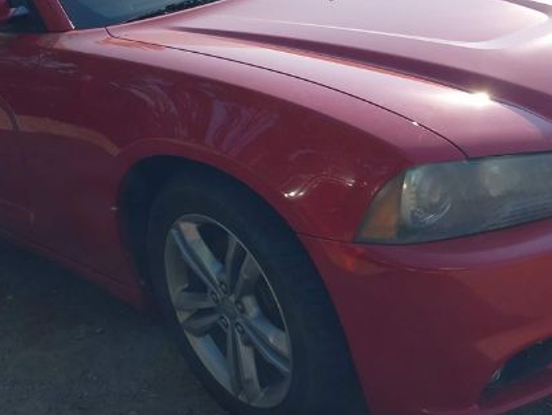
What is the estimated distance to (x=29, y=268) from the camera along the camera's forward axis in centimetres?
414

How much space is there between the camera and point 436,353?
2219 millimetres

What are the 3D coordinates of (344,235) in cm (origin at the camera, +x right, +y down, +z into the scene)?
(16, 7, 223)

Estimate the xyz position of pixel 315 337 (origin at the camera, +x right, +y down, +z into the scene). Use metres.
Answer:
(0.10, 0.33, 2.43)

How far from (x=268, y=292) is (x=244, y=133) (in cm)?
47

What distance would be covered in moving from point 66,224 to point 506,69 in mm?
1585

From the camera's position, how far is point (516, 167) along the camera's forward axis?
85.9 inches

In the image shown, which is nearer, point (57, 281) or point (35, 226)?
point (35, 226)

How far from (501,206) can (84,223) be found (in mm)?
1482

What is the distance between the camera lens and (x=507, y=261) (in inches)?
83.8

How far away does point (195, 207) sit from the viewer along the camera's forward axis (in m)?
2.61

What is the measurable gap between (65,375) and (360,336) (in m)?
1.38

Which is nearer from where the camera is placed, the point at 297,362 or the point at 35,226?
the point at 297,362

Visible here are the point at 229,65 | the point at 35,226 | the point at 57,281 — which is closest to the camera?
the point at 229,65

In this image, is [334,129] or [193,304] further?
[193,304]

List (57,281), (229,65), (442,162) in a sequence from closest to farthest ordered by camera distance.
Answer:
(442,162)
(229,65)
(57,281)

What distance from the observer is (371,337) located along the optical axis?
2304 millimetres

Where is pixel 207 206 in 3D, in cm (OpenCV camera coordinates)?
(-19, 0, 255)

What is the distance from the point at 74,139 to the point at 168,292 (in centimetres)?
57

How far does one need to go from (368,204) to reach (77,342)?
66.5 inches

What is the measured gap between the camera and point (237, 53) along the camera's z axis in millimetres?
2637

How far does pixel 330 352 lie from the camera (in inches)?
96.4

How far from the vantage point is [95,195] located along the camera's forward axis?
9.82 ft
